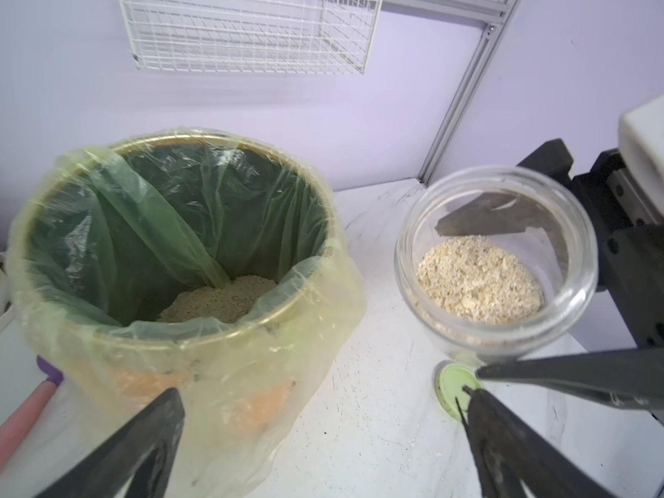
[request] How far away does point (290, 131) sit from the point where this was shot?
[reply] Depth: 22.8 in.
[request] What's the z-distance of point (213, 246) from the camera?
[reply] Its depth is about 15.1 in.
[request] distance from camera to point (326, 147)?
[reply] About 25.5 in from the camera.
[request] Who's closer to the camera, point (335, 287) or point (264, 35)?
[reply] The nearer one is point (335, 287).
[request] For this image, determine the depth of point (612, 89).
[reply] About 19.3 in from the camera.
[request] Depth reading at point (609, 120)?
[reply] That's 19.7 in.
